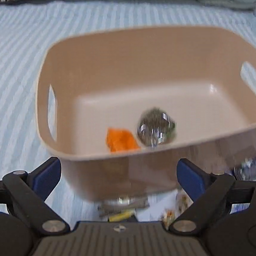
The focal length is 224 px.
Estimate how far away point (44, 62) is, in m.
0.25
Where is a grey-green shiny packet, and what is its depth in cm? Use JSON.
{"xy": [156, 129], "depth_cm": 28.8}
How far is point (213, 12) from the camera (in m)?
0.62
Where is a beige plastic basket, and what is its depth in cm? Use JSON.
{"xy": [179, 52], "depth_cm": 33.8}
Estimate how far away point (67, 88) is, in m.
0.33
